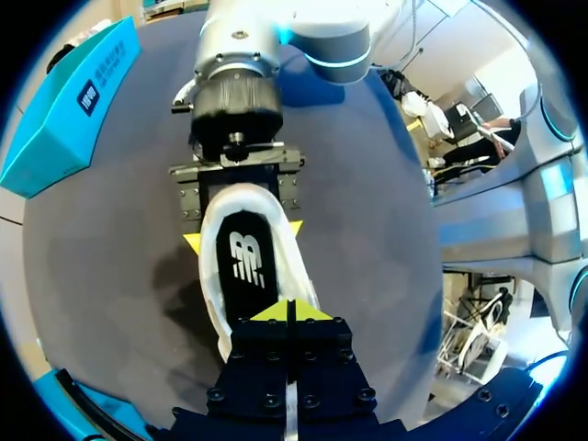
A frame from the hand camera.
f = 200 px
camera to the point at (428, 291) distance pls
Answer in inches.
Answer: 12 inches.
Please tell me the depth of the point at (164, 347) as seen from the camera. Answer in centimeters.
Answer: 18 centimeters.
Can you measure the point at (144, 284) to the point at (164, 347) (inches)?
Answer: 4 inches.
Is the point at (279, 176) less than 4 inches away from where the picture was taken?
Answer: No.
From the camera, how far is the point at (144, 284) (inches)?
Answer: 7 inches.
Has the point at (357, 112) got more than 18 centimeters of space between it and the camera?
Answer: Yes.
